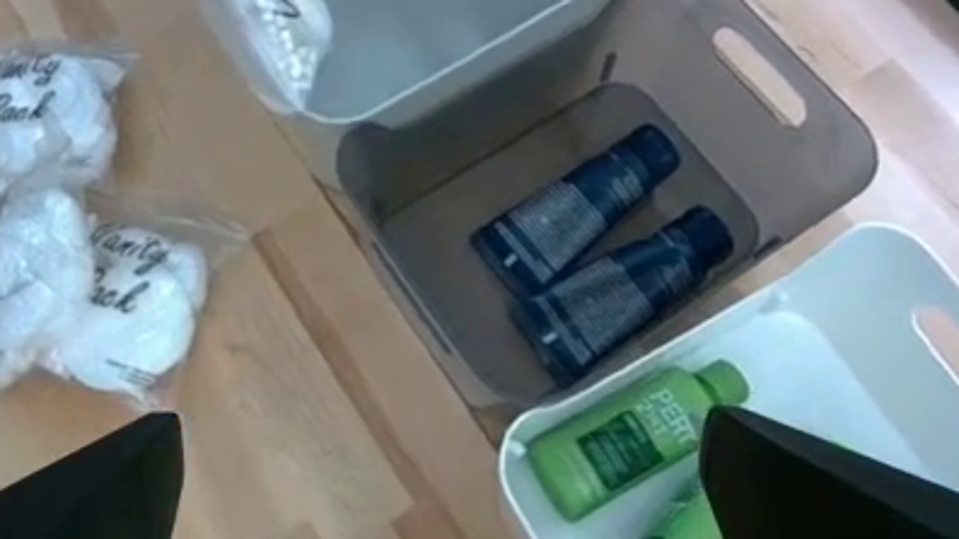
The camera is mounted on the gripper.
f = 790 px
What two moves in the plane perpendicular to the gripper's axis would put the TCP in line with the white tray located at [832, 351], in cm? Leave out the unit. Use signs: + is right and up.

20.0, -8.8

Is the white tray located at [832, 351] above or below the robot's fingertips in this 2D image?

above

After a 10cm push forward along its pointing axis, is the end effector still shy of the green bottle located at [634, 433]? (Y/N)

Y

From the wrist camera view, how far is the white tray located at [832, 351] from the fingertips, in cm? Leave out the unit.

33.0

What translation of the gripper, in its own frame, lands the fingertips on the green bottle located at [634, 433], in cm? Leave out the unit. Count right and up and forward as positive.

9.4, -10.5, 19.8

